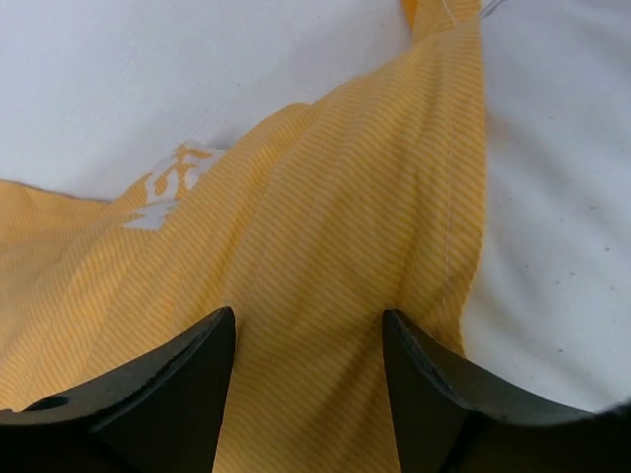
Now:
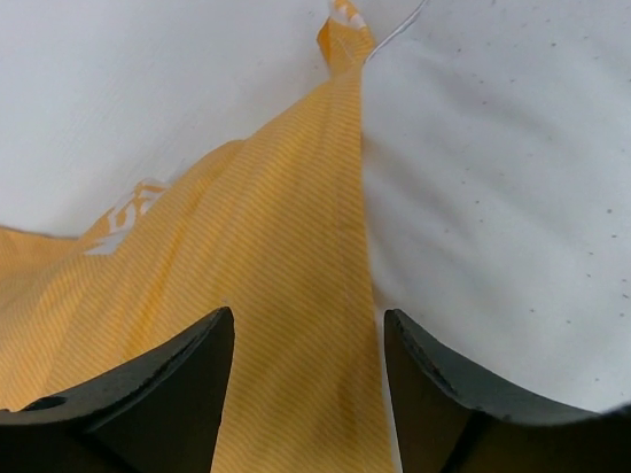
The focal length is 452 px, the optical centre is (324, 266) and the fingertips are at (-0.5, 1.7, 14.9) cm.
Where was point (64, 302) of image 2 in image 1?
[101, 283]
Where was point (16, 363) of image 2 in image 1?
[44, 349]
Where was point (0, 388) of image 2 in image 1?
[25, 376]
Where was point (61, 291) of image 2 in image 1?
[97, 269]
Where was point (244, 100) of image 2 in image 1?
[299, 57]
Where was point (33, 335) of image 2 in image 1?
[64, 319]
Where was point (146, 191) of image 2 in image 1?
[190, 156]
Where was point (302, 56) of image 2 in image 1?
[368, 11]
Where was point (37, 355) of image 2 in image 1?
[68, 343]
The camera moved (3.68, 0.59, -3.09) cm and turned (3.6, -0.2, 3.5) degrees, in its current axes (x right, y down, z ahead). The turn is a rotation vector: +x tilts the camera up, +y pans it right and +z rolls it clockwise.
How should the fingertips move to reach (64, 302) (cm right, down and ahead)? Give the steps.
Match in image 1: (101, 283)
Lens distortion: small
Corrected for the turn = (101, 283) rotated by (-3.6, 0.2, -3.5) degrees = (104, 325)
Parallax in x = 104 - 64 = 40 px
Pixels from centre = 104 - 324 = -220 px
Depth = (focal length × move right - pixels from centre × move ahead) / parallax = (452 × 3.68 - (-220) × (-3.09)) / 40 = (1663.36 - 679.8) / 40 = 983.56 / 40 = 24.6 cm
Right of the camera ≈ -14.4 cm
Down from the camera ≈ 2.0 cm
From the fingertips = (right, down, depth) - fingertips = (-14.4, 2.0, 24.6) - (-0.5, 1.7, 14.9) = (-13.9, 0.3, 9.7) cm
Is that point where the fingertips would close? no
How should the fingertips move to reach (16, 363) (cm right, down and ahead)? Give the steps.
Match in image 1: (44, 349)
Lens distortion: small
Corrected for the turn = (44, 349) rotated by (-3.6, 0.2, -3.5) degrees = (49, 396)
Parallax in x = 49 - 16 = 33 px
Pixels from centre = 49 - 324 = -275 px
Depth = (focal length × move right - pixels from centre × move ahead) / parallax = (452 × 3.68 - (-275) × (-3.09)) / 33 = (1663.36 - 849.75) / 33 = 813.61 / 33 = 24.7 cm
Right of the camera ≈ -17.1 cm
Down from the camera ≈ 5.3 cm
From the fingertips = (right, down, depth) - fingertips = (-17.1, 5.3, 24.7) - (-0.5, 1.7, 14.9) = (-16.6, 3.6, 9.8) cm
Is that point where the fingertips would close? no
